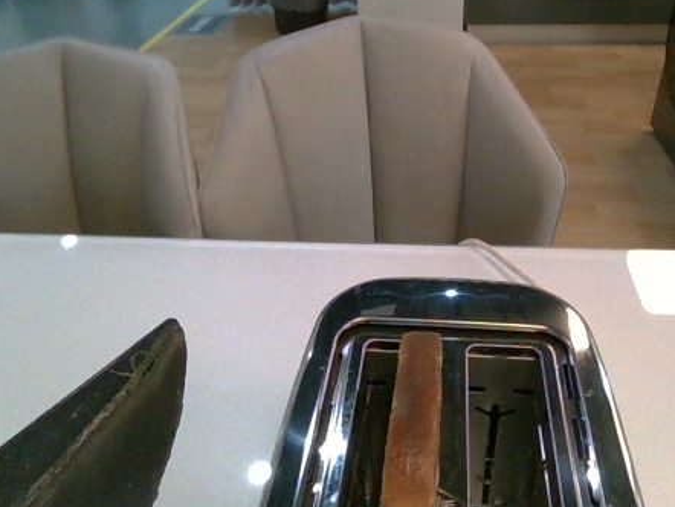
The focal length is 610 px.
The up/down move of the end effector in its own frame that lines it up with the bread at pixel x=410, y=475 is 11 cm down.
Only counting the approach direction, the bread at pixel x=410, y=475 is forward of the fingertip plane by 5 cm.
